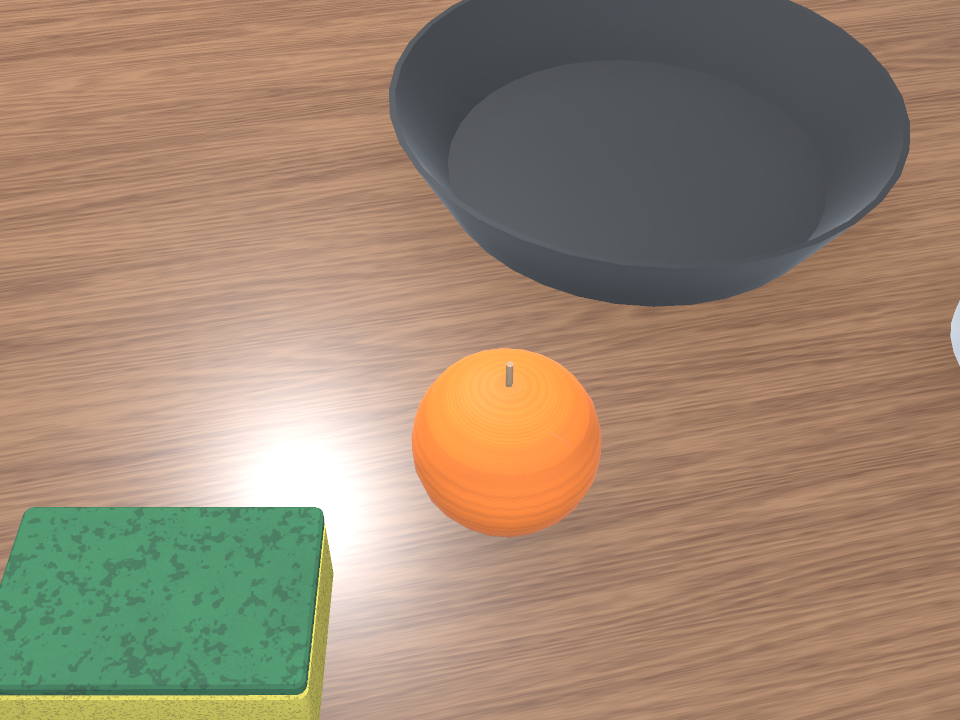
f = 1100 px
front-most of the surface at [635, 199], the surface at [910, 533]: surface at [910, 533]
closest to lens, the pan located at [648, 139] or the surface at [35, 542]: surface at [35, 542]
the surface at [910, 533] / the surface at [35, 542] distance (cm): 30.4
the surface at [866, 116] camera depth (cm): 52.5
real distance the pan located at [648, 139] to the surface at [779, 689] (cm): 29.5
